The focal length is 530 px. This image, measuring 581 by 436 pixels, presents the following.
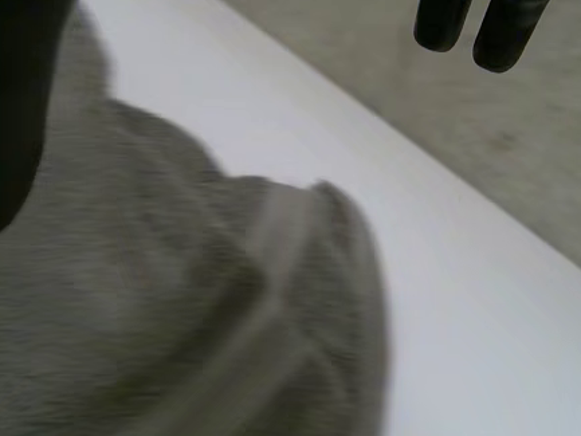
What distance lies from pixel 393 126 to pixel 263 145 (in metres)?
0.29

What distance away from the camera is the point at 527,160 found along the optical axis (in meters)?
0.66

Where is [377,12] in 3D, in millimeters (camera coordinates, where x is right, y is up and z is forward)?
(121, 284, 713)

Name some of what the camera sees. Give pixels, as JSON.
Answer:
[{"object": "towel", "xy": [101, 368]}]

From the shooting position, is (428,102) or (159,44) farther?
(428,102)

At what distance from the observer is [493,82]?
2.159 feet

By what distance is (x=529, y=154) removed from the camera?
658 millimetres

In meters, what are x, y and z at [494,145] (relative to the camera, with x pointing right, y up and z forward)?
(0.263, 0.094, 0.678)

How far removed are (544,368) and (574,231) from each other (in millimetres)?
301

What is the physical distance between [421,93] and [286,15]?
245mm

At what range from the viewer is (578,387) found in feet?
1.37

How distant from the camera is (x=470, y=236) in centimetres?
57.2

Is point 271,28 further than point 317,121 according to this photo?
Yes

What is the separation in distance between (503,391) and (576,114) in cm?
40.1

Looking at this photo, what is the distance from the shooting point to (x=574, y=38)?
0.60 meters

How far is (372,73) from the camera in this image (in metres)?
0.74

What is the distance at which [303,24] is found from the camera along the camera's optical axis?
0.78 metres
